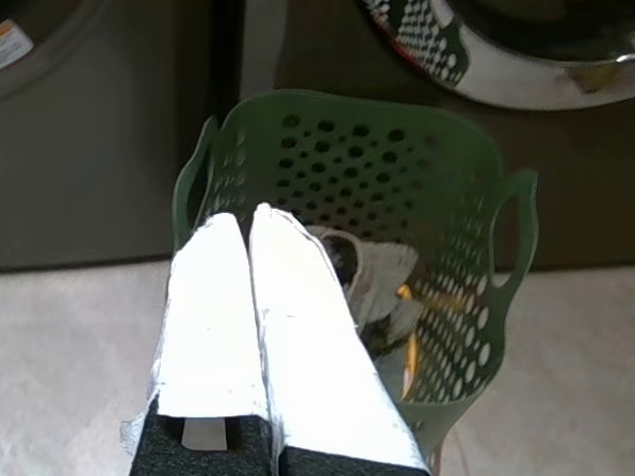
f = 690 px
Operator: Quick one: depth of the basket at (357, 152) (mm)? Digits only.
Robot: 842
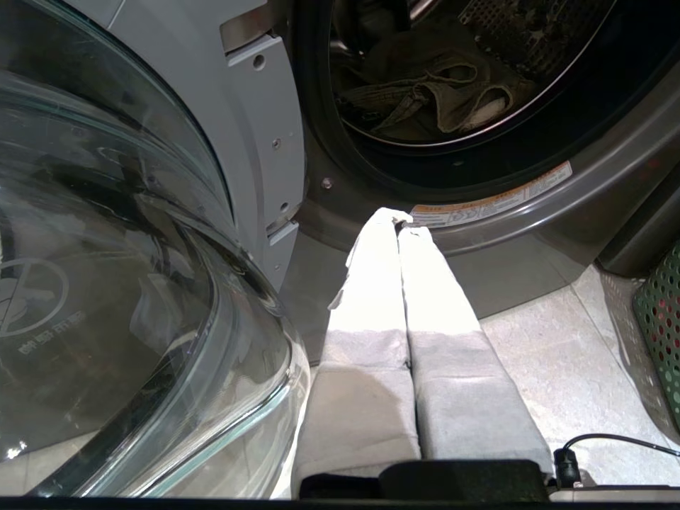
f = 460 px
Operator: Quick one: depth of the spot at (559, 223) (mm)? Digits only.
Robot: 661
